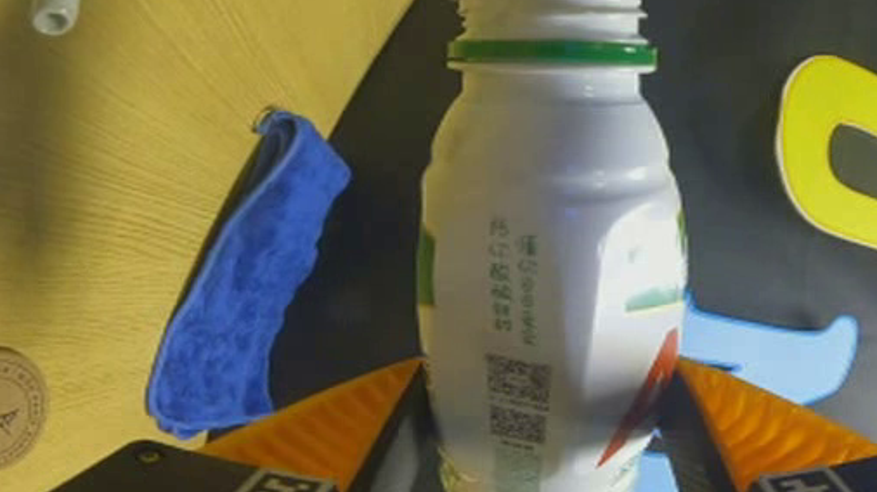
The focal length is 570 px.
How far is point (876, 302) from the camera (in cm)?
54.8
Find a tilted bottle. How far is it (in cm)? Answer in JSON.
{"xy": [552, 255], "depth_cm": 9.7}
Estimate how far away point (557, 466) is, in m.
0.12
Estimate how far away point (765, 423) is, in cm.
10.2
